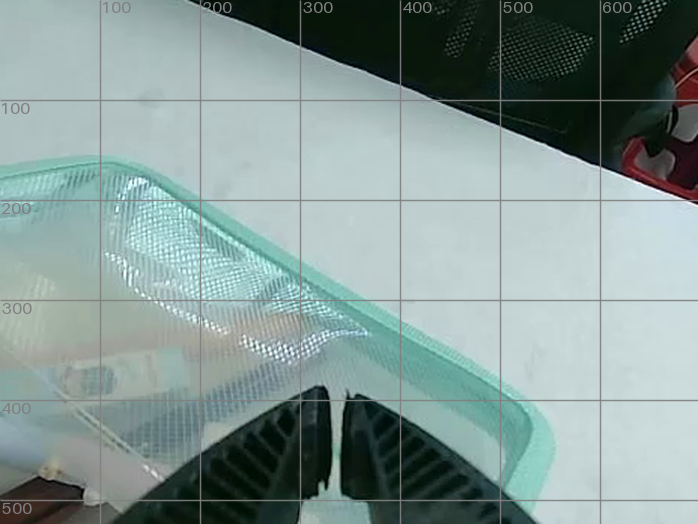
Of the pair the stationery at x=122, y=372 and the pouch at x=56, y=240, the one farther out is the pouch.
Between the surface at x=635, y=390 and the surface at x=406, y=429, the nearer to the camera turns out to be the surface at x=406, y=429.
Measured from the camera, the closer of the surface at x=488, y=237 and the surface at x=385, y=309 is the surface at x=385, y=309.
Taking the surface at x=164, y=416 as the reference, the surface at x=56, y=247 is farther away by 1.8 inches.
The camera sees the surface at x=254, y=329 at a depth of 10.5 inches.
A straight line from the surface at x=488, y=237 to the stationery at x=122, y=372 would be 7.8 inches long.
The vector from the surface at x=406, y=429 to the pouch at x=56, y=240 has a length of 8.0 inches.
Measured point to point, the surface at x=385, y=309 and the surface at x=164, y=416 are 4.2 inches apart.
